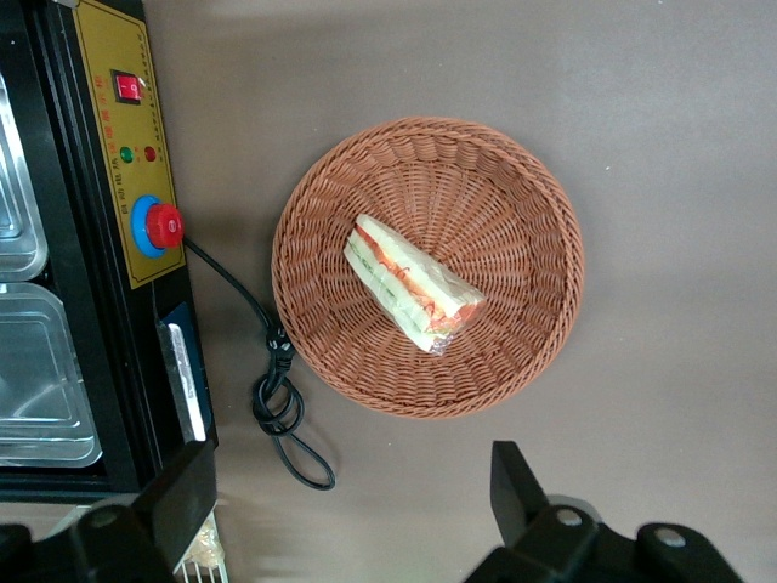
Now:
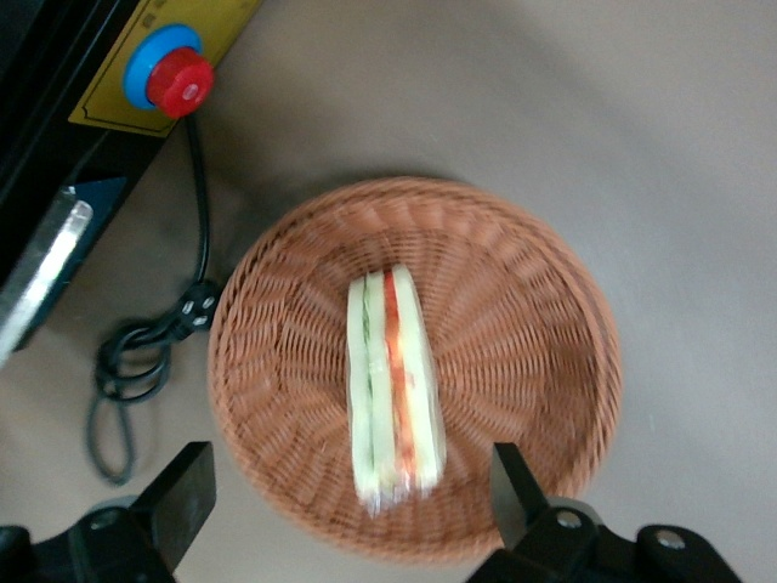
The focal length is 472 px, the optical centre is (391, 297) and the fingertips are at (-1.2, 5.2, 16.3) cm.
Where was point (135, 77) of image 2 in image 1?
[141, 241]
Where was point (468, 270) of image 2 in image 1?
[402, 184]
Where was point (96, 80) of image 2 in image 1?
[127, 257]
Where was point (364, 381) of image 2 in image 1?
[385, 292]
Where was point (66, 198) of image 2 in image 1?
[162, 329]
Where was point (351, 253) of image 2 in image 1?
[329, 234]
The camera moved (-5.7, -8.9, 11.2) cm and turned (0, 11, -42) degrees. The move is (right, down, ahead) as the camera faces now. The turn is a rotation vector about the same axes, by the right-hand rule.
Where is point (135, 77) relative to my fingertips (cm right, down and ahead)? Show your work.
In image 1: (141, 241)
Lens distortion: small
Without the rotation = (141, 241) rotated by (0, -11, 42) degrees = (139, 30)
Parallax in y = 30 - 77 = -47 px
Pixels from centre = 30 - 297 = -267 px
Depth = (focal length × move down - pixels from centre × move ahead) / parallax = (472 × (-8.9) - (-267) × 11.2) / (-47) = (-4200.8 - (-2990.4)) / (-47) = -1210.4 / (-47) = 25.8 cm
Right of the camera ≈ -14.2 cm
Down from the camera ≈ -12.1 cm
From the fingertips = (right, down, depth) - fingertips = (-14.2, -12.1, 25.8) - (-1.2, 5.2, 16.3) = (-13.0, -17.3, 9.5) cm
If I closed now, would that point be between the fingertips? no
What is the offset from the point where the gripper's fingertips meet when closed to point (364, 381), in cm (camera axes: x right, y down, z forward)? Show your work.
In image 1: (385, 292)
Lens distortion: small
Without the rotation = (385, 292) rotated by (0, -11, 42) degrees = (306, 257)
Parallax in y = 257 - 381 = -124 px
Pixels from centre = 257 - 297 = -40 px
Depth = (focal length × move down - pixels from centre × move ahead) / parallax = (472 × (-8.9) - (-40) × 11.2) / (-124) = (-4200.8 - (-448)) / (-124) = -3752.8 / (-124) = 30.3 cm
Right of the camera = (x - centre x) × depth / focal length = (364 - 391) × 30.3 / 472 = -1.7 cm
Down from the camera = (y - centre y) × depth / focal length = (381 - 297) × 30.3 / 472 = 5.4 cm
From the fingertips = (right, down, depth) - fingertips = (-1.7, 5.4, 30.3) - (-1.2, 5.2, 16.3) = (-0.5, 0.2, 14.0) cm
If I closed now, would that point be between the fingertips? no
